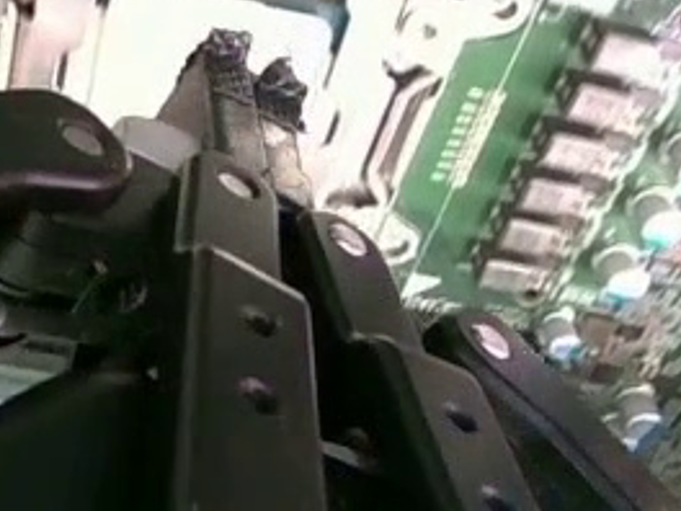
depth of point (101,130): 114mm.
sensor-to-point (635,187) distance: 210mm.
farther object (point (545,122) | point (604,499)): Point (545,122).
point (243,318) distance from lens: 92mm.
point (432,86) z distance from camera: 187mm.
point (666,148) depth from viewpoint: 203mm.
